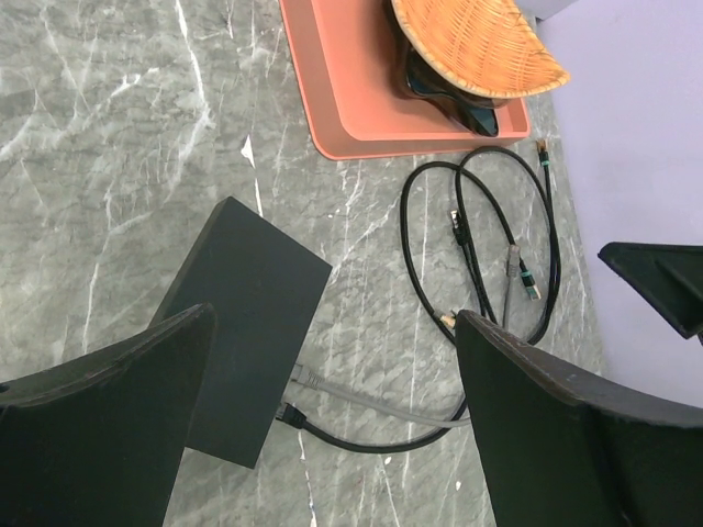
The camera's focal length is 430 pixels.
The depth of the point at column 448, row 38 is 17.7in.
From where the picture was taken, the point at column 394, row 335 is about 16.4in away.
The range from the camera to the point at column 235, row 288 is 11.5in.
